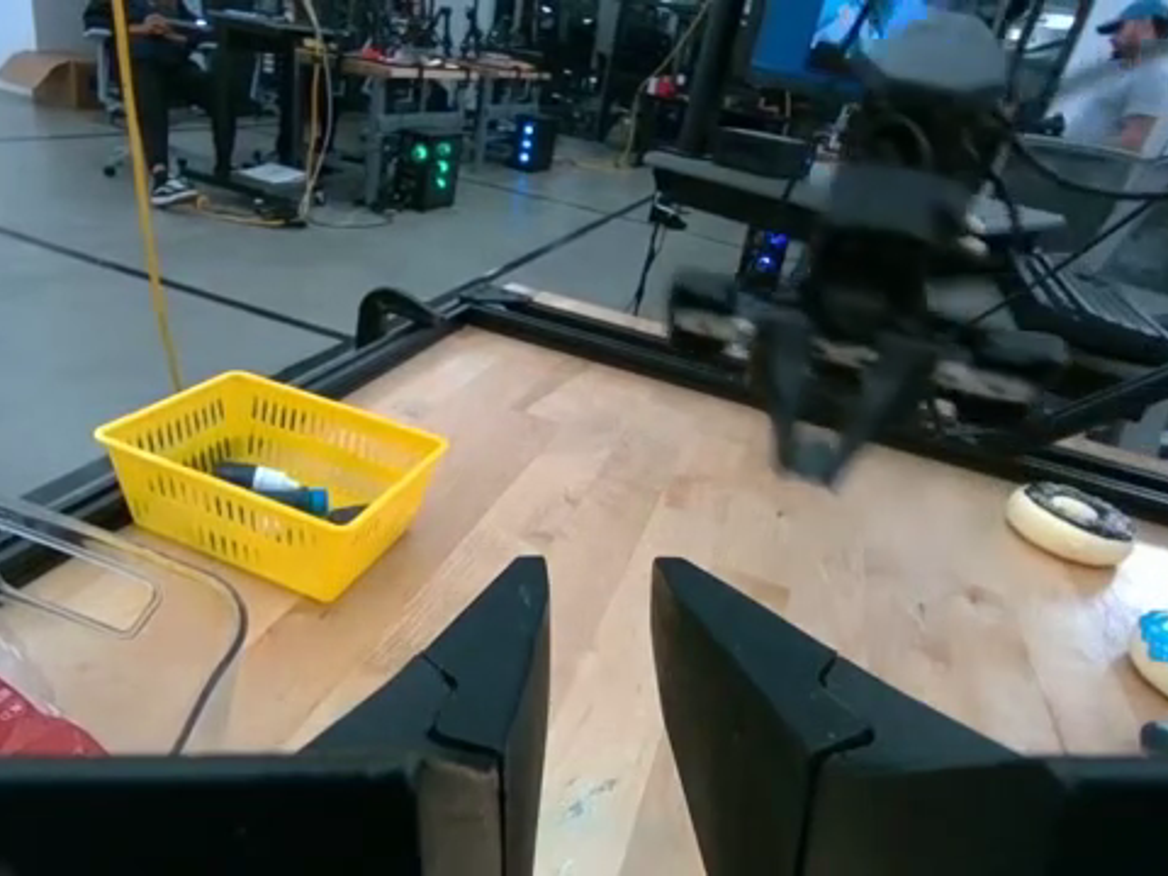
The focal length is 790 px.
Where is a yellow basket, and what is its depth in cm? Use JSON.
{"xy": [239, 417], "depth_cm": 48.5}
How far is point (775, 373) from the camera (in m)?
0.377
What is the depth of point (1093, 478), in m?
0.668
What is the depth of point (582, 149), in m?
5.703
